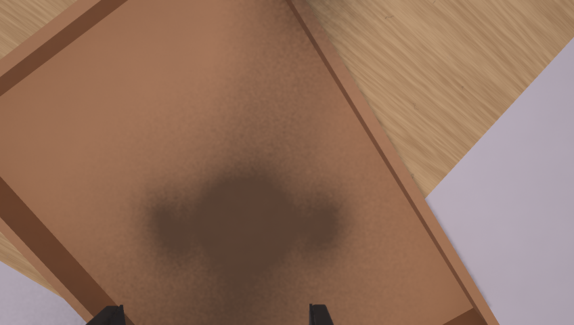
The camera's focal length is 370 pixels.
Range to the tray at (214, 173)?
20.5 centimeters
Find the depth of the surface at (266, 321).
23.0 centimeters
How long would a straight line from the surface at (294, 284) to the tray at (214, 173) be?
8.3 centimeters
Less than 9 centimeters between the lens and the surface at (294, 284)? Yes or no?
no
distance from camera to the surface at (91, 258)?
21.6 centimeters
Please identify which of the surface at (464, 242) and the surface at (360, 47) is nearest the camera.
the surface at (360, 47)
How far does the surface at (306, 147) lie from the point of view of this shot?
20.2 centimeters
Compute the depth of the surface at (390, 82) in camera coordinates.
19.8 centimeters
